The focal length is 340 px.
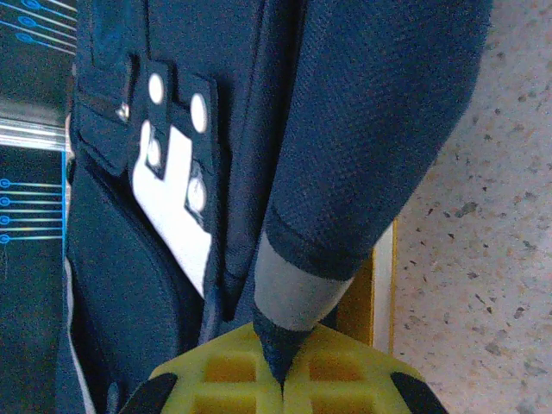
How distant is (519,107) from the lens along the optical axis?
10.0 cm

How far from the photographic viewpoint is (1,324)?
0.627m

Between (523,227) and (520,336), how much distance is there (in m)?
0.032

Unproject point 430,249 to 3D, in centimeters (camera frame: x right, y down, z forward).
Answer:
(5.5, 1.4, 11.9)

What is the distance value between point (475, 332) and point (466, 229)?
0.109 feet

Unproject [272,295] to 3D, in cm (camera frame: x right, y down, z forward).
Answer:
(-0.1, 1.6, 6.4)

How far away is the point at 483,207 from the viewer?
10.7 centimetres

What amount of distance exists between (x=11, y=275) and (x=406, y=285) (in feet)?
2.529

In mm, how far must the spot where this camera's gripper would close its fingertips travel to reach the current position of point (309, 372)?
29

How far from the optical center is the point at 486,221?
0.106 m

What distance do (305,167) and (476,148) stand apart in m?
0.081

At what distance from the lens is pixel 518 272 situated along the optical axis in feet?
0.326

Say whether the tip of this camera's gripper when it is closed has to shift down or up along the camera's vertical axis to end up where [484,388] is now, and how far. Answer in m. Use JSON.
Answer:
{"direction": "down", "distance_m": 0.022}

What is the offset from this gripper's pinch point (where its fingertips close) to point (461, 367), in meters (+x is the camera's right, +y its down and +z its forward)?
(0.060, 0.018, 0.018)

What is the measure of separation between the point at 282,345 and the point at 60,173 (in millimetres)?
809

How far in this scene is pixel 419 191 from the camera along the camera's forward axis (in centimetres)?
12.3

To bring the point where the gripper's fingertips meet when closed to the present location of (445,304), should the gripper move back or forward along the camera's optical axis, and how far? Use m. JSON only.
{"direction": "forward", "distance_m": 0.022}

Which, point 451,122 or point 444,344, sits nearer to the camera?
point 451,122

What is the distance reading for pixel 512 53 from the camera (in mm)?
102

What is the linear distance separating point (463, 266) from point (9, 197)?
2.635 feet

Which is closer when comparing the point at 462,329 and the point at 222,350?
the point at 222,350

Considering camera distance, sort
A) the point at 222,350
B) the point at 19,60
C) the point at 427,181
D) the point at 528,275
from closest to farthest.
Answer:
the point at 222,350
the point at 528,275
the point at 427,181
the point at 19,60

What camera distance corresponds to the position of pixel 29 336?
2.135ft

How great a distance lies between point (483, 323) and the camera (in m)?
0.106

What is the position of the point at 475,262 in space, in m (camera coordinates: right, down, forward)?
(0.064, 0.017, 0.108)

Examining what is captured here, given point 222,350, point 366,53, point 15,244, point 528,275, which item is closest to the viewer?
point 366,53

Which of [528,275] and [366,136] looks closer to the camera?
[366,136]
